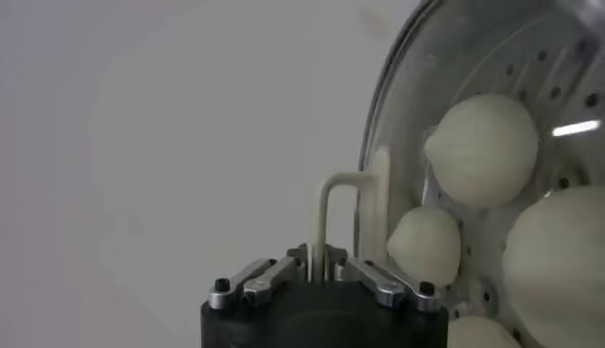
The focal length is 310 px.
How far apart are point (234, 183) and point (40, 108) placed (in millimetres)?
338

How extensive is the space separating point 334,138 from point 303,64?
0.450ft

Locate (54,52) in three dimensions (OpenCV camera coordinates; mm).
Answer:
(-413, -202, 509)

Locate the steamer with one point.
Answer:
(492,113)

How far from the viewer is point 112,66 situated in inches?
20.30

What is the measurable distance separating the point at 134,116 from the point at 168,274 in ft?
0.872

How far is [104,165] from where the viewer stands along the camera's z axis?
19.92 inches

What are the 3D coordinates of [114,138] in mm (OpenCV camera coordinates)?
(-312, -61, 510)

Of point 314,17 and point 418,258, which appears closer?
point 418,258

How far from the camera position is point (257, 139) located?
1.753 ft

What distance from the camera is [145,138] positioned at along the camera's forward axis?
20.29 inches

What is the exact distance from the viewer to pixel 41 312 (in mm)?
475

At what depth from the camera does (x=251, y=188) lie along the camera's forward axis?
52.9cm

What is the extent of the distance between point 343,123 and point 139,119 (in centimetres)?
34.2

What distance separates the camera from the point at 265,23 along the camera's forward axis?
0.534m

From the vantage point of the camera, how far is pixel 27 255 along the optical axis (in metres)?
0.482

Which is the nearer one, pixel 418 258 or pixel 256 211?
pixel 418 258

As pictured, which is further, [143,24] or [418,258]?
[143,24]
